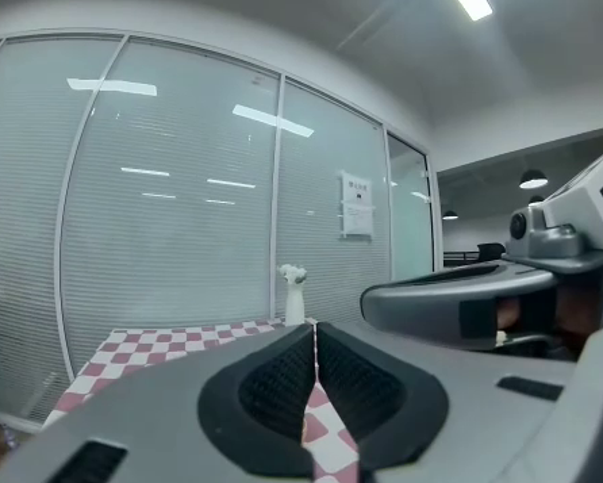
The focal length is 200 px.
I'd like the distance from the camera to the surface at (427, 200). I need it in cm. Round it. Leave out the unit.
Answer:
218
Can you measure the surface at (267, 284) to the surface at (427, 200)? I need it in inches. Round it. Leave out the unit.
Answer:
84
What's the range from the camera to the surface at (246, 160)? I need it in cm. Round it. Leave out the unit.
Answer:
109
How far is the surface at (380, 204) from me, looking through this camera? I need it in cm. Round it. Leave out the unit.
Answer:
164
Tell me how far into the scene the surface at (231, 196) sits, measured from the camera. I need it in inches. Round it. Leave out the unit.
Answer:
41
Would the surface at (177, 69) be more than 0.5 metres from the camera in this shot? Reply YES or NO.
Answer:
YES
